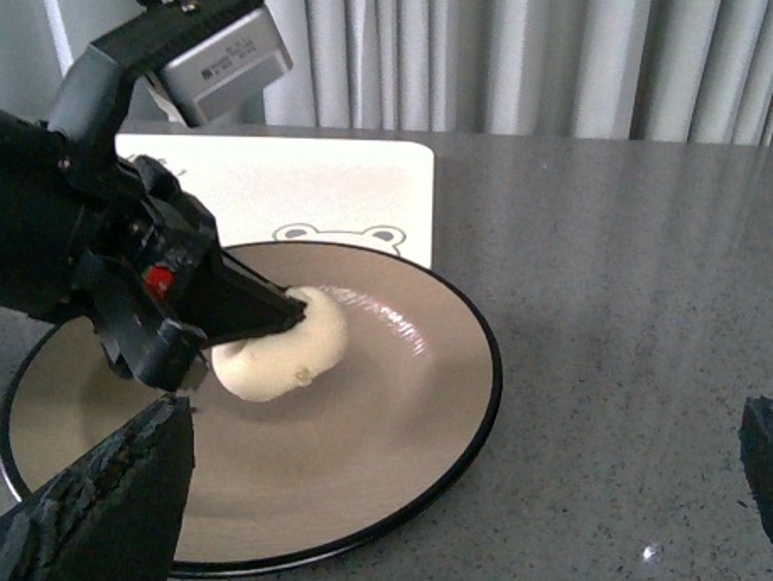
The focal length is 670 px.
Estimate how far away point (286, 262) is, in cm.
39.0
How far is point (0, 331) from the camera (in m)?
0.398
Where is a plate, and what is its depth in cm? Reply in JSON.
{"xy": [363, 461], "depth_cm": 29.0}
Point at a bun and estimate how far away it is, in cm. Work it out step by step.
Position in the image: (287, 350)
Edges: (228, 391), (339, 306)
Apparent span = √((339 - 228)² + (391 - 306)²) = 140 px
Real span ≈ 6.4 cm
Distance = focal length · real span / apparent span = 670 · 6.4 / 140 = 30.6 cm
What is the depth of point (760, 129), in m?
0.676
